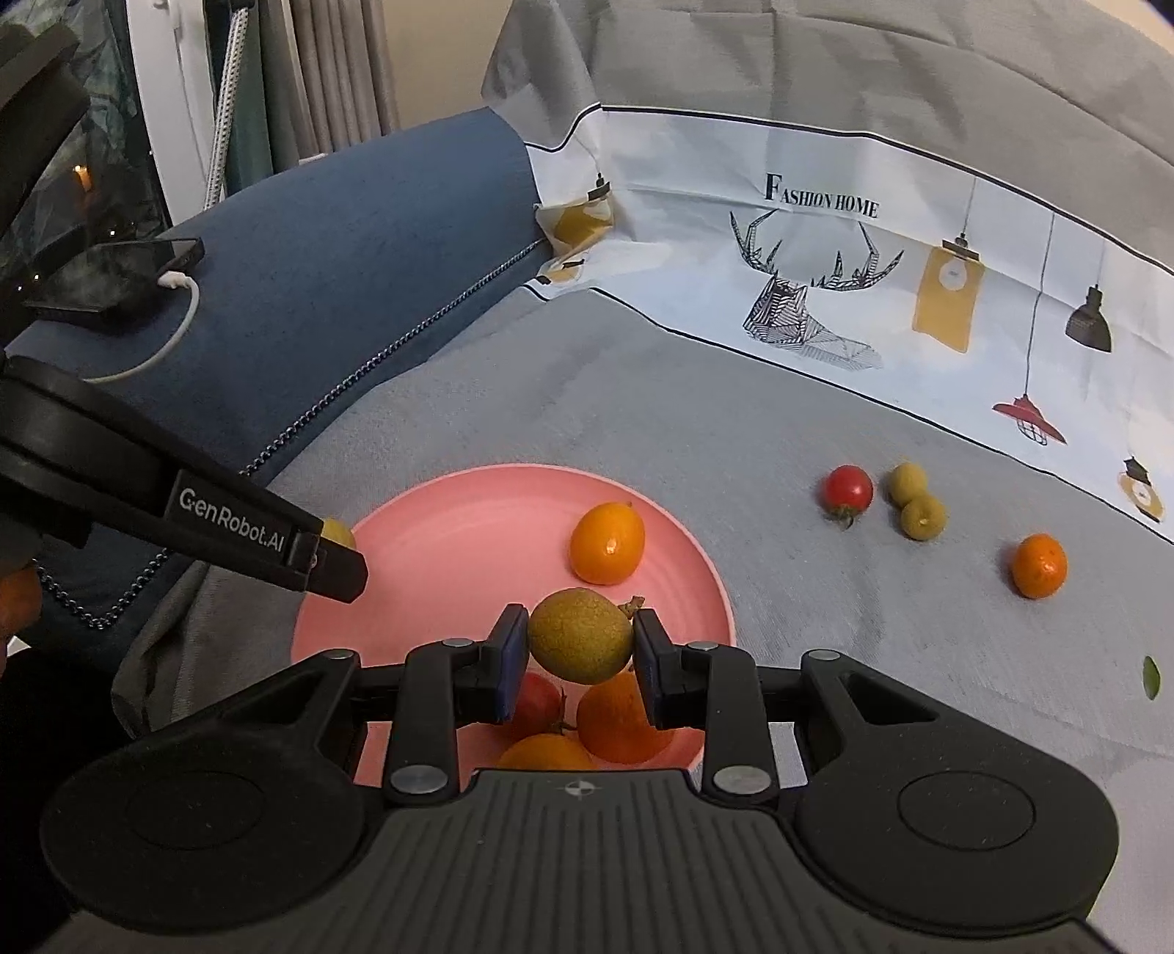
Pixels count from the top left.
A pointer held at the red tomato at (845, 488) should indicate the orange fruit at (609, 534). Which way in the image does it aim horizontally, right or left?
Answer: left
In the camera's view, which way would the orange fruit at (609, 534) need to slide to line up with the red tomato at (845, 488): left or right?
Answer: right
